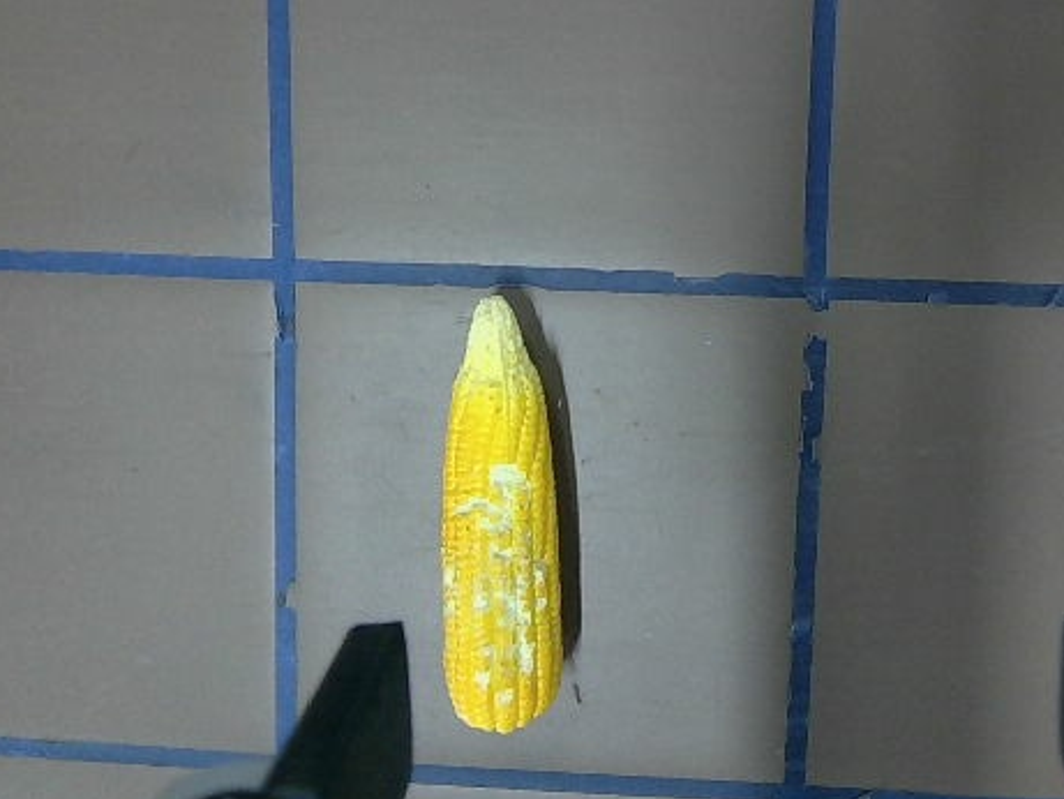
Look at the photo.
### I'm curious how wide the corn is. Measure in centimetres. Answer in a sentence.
Edge to edge, the corn spans 4.8 centimeters.

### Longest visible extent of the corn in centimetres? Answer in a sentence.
Along its longest axis, the corn measures 18.8 centimeters.

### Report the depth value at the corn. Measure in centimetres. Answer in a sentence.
The distance between the lens and the corn is 45.6 centimeters.

